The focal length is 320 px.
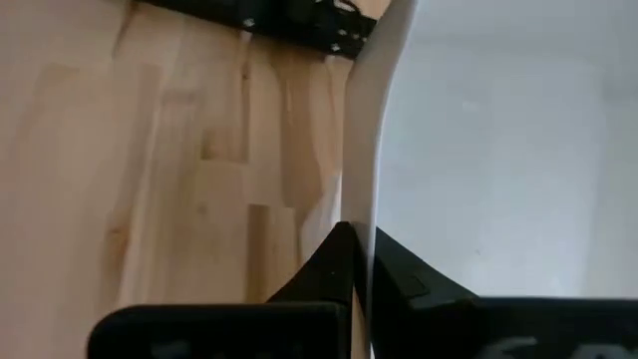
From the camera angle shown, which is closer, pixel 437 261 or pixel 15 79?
pixel 437 261

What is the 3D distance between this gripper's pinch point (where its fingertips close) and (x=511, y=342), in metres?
0.074

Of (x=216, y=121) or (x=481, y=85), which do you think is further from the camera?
(x=216, y=121)

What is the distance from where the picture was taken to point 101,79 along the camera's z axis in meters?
0.289

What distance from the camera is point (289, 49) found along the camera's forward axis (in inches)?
15.69

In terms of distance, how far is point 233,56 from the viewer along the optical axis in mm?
360

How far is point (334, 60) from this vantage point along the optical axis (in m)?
0.423

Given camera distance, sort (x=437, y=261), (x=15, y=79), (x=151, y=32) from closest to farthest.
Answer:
(x=437, y=261)
(x=15, y=79)
(x=151, y=32)

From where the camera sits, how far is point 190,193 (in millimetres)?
277

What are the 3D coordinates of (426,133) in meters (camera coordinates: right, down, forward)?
(0.048, -0.023, 0.154)

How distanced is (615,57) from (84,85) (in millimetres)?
382

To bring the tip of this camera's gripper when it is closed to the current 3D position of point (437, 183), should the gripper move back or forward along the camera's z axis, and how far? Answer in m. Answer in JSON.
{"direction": "forward", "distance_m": 0.047}

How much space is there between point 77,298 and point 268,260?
0.442 ft

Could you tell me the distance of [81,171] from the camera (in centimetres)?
25.1

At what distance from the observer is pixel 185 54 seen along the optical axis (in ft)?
1.103

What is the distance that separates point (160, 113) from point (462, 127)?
262mm

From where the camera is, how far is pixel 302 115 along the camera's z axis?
0.362m

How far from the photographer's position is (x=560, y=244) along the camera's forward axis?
0.172 metres

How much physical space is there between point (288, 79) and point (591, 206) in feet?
1.006

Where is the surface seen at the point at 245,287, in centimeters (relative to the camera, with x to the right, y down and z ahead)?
(-6.5, 8.7, 26.1)

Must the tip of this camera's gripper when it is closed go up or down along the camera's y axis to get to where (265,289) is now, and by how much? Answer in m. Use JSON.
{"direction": "down", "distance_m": 0.072}

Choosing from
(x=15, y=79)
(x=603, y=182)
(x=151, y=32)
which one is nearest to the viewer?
(x=603, y=182)

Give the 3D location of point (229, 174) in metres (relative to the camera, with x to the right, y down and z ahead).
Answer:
(-0.088, -0.006, 0.298)

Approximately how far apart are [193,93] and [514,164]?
0.287 meters

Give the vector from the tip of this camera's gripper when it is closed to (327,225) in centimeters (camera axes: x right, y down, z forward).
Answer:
(-0.9, 2.5, 20.6)

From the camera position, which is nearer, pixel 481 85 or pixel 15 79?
pixel 481 85

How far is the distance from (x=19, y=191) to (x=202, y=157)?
0.129 m
